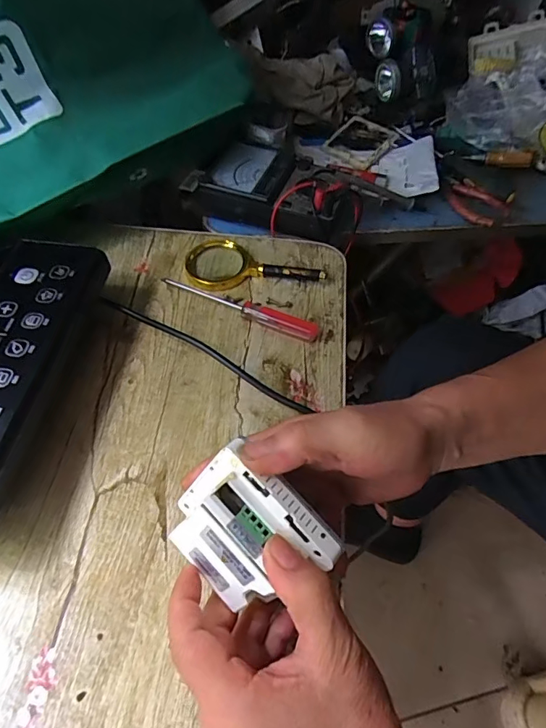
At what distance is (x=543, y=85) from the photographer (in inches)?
26.40

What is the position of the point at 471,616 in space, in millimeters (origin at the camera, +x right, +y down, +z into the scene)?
(324, 412, 750)

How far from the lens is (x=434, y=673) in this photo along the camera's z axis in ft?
2.294

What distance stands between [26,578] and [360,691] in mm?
242

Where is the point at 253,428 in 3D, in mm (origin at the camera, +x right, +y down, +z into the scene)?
(-17, 56, 396)

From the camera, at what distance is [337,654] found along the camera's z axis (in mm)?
216

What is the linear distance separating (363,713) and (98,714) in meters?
0.175

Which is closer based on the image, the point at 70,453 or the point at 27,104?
the point at 70,453

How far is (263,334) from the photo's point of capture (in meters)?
0.456

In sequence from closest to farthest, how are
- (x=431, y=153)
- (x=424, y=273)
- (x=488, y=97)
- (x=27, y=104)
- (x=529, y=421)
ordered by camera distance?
(x=529, y=421)
(x=27, y=104)
(x=431, y=153)
(x=488, y=97)
(x=424, y=273)

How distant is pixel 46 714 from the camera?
0.282 m

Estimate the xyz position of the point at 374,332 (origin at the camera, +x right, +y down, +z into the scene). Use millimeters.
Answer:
(194, -60, 883)

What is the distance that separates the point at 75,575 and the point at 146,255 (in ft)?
1.091

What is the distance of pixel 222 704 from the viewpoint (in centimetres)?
20.9

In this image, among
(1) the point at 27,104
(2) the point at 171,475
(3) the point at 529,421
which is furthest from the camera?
(1) the point at 27,104

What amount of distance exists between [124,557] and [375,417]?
8.36 inches

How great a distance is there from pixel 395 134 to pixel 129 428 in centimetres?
55.7

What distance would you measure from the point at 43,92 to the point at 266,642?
0.617m

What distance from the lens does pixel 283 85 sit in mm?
669

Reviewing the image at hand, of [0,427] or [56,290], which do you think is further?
[56,290]

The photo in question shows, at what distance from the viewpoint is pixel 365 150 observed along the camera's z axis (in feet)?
2.174

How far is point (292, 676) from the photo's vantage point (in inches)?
8.52

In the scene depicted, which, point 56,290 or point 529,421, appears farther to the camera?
point 56,290
